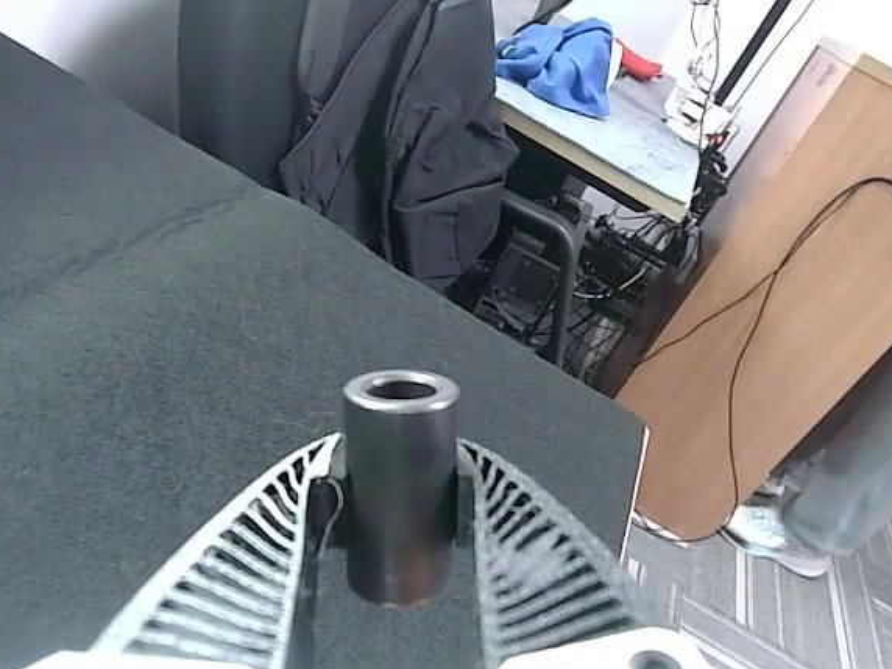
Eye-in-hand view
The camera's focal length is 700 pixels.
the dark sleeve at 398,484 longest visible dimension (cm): 4
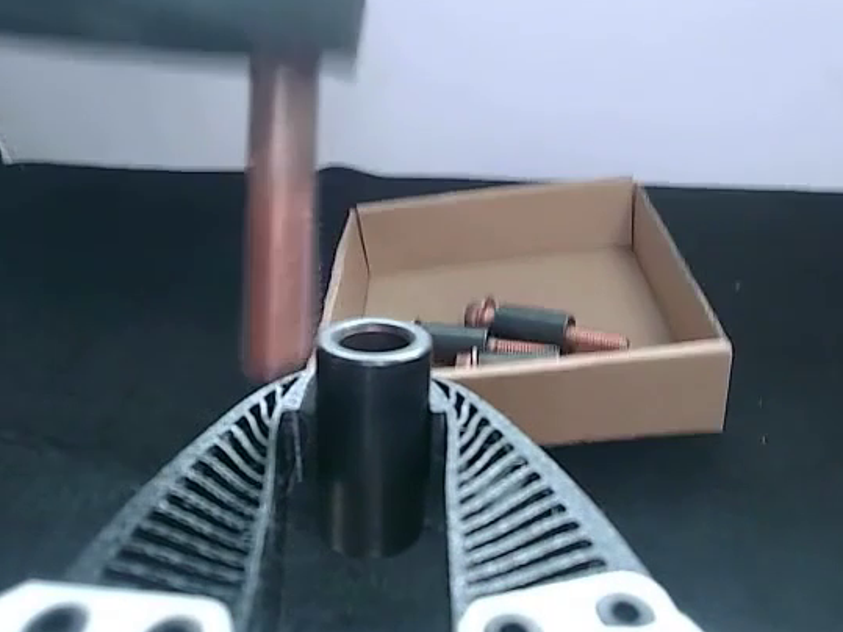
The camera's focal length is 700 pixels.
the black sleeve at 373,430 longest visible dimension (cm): 4
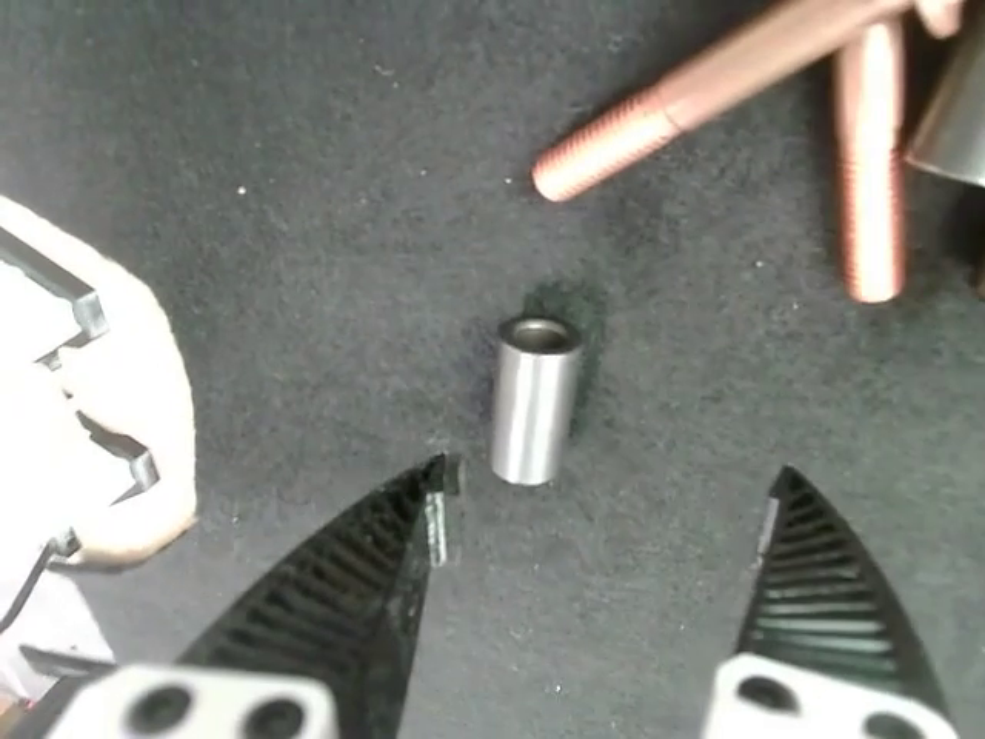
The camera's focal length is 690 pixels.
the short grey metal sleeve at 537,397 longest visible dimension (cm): 4
